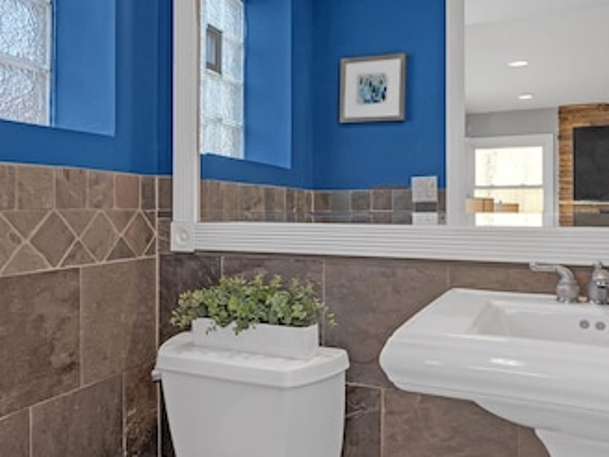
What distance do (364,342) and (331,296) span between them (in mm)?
143

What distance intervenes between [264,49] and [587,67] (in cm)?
84

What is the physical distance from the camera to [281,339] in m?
1.44

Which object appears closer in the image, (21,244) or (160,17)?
(21,244)

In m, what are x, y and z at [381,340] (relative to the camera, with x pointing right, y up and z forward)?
(0.19, -0.28, 1.49)

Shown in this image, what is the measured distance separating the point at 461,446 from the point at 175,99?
3.95 feet

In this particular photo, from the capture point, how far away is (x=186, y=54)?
5.63ft

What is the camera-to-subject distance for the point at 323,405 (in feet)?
4.68

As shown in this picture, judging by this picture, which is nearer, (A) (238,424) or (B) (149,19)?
(A) (238,424)

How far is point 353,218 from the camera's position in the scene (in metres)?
1.54

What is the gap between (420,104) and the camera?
4.87 ft

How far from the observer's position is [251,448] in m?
1.37

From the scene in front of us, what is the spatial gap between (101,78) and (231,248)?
593 mm

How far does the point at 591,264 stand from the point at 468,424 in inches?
17.7

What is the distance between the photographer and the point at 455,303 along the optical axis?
1220 mm

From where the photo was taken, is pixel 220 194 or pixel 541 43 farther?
pixel 220 194

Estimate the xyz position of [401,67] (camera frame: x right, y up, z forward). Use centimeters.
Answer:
(25, 41, 150)

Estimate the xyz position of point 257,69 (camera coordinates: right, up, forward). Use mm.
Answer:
(-140, 463, 1699)

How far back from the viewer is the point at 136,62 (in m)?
1.67

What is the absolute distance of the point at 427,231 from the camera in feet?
4.68

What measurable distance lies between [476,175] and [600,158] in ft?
0.84
